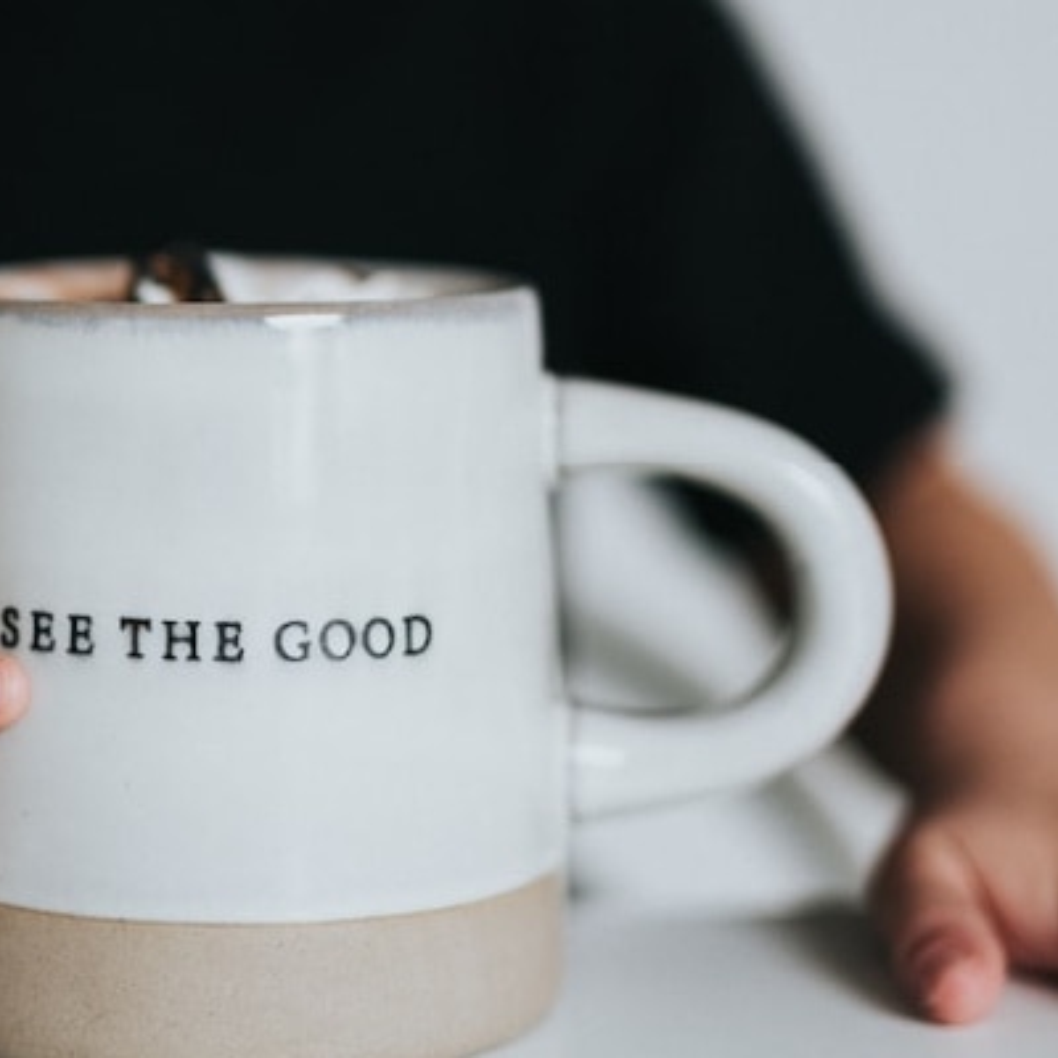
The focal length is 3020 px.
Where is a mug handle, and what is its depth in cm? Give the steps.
Location: (815, 569)
Opposite edges: (726, 411), (747, 781)
Apparent size = sqrt((747 - 726)**2 + (781 - 411)**2) = 371 px
True size ~ 4.9 cm
Distance = focal length * true size / apparent size = 3020 * 4.9 / 371 = 39.9 cm
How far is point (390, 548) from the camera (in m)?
0.368
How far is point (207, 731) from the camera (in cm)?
36.4
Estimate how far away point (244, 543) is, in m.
0.363
